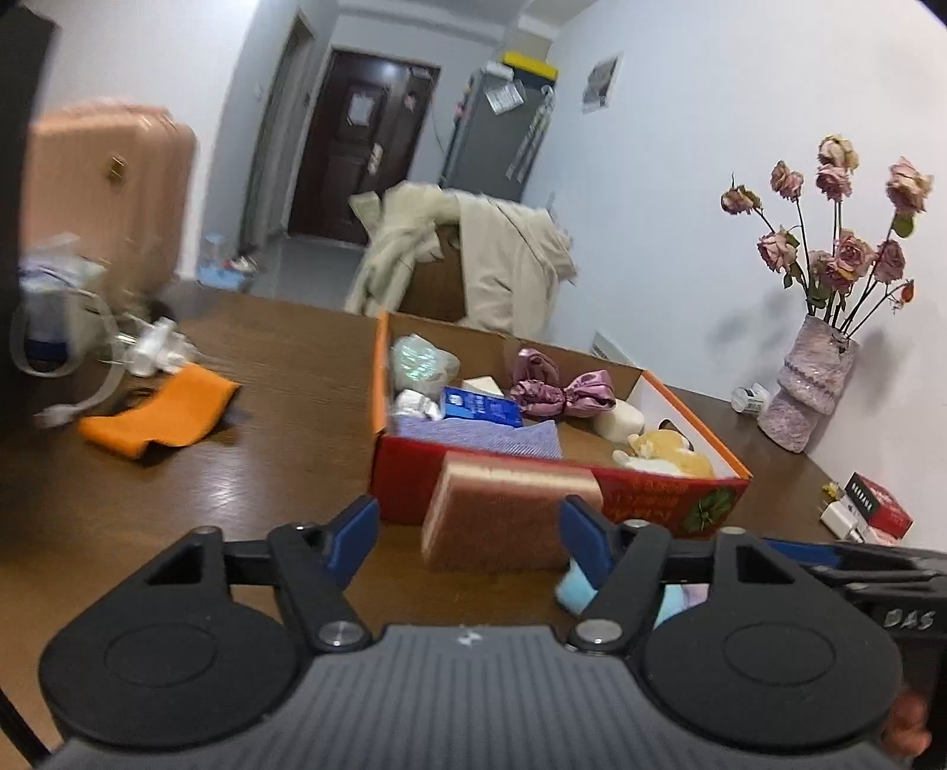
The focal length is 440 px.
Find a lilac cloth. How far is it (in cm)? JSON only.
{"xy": [590, 394], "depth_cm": 46.1}
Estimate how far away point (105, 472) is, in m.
0.219
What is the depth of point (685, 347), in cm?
111.7
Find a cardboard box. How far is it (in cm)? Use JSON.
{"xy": [406, 469], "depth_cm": 25.6}
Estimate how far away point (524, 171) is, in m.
2.694
